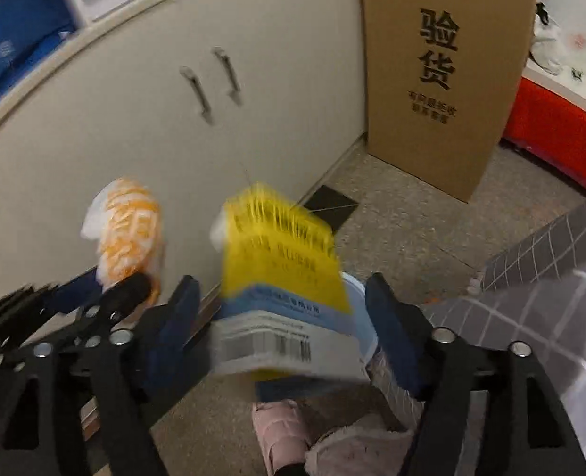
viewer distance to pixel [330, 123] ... 81 cm
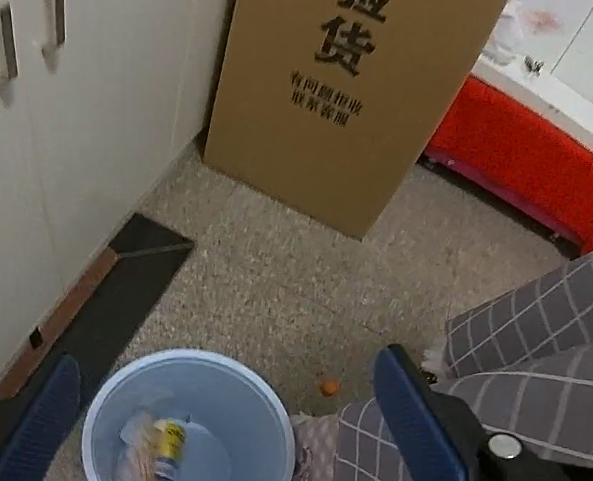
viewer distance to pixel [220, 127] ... 100 cm
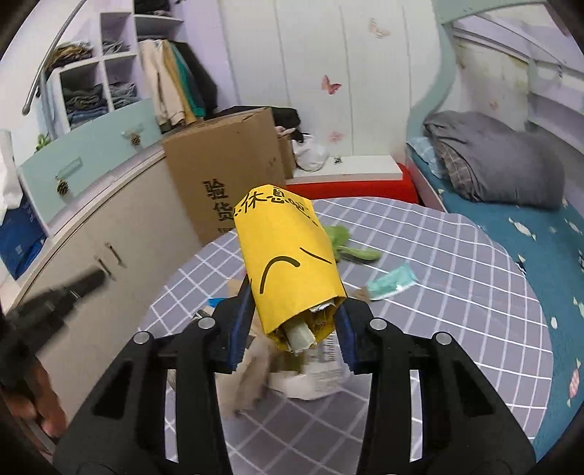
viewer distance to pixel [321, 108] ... 131 cm
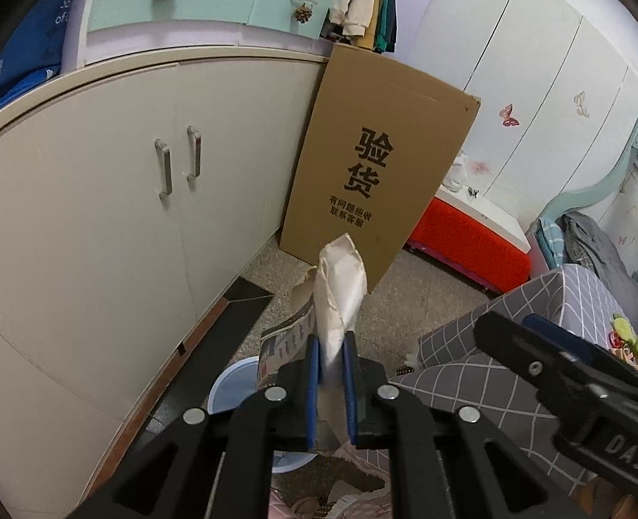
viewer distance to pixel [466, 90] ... 99 cm
